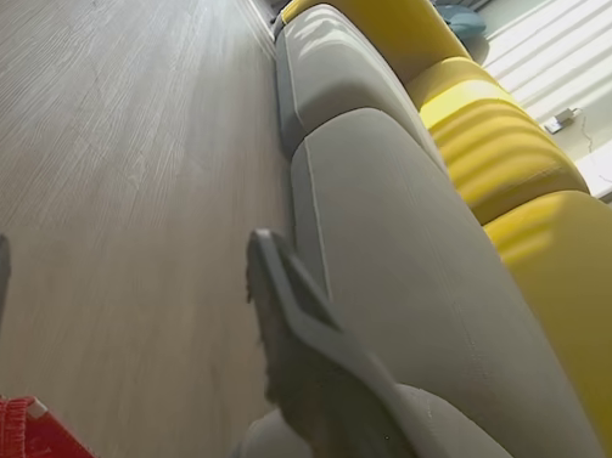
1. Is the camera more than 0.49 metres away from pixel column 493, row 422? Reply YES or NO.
YES
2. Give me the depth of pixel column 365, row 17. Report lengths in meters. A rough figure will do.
3.0
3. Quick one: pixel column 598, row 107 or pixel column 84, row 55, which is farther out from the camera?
pixel column 598, row 107
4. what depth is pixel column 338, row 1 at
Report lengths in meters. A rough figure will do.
3.0
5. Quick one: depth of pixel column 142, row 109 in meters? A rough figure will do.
1.3
